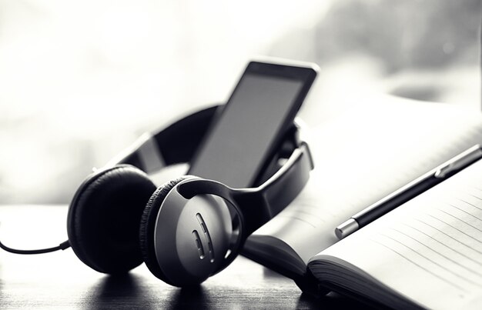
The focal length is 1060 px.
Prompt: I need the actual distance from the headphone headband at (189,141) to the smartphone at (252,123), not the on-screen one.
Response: Approximately 4.4 inches.

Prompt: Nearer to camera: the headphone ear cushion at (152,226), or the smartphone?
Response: The headphone ear cushion.

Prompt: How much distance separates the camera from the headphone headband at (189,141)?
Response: It's roughly 38.7 inches from the lens.

